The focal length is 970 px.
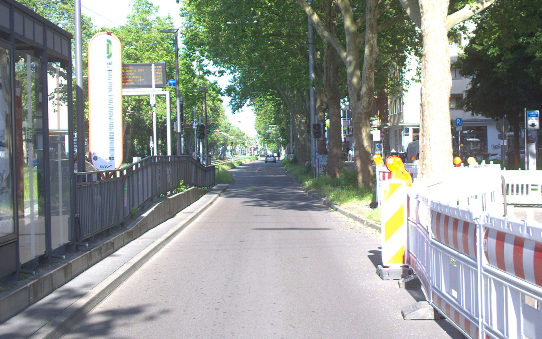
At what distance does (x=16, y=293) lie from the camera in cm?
855

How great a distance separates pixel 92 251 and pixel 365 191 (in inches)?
643

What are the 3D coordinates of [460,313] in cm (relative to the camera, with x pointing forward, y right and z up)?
(780, 154, -118)

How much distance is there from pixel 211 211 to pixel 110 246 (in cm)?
1244

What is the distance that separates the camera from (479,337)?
23.1 feet

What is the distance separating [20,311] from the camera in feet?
27.7

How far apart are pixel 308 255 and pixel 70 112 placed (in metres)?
4.70

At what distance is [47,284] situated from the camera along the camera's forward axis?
9474 millimetres

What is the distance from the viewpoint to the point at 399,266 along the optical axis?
1239cm

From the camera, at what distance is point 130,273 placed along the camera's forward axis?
11.6 meters

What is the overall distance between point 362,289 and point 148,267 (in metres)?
3.46

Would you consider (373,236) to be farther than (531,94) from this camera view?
No

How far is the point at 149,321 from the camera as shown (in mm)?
8878

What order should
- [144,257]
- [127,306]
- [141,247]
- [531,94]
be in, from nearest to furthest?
[127,306], [144,257], [141,247], [531,94]

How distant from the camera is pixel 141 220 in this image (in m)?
17.0

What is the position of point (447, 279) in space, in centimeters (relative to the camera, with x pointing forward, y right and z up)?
(852, 157, -99)

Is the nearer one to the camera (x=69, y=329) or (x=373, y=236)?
(x=69, y=329)

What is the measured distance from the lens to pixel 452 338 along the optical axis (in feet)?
26.5

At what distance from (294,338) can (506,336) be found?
2.22 m

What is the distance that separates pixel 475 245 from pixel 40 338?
3420 millimetres

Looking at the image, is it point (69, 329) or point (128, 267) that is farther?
point (128, 267)

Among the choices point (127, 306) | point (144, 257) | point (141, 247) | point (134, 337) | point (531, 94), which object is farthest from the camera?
point (531, 94)

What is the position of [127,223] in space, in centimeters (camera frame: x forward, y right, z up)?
(1613, -236, -95)
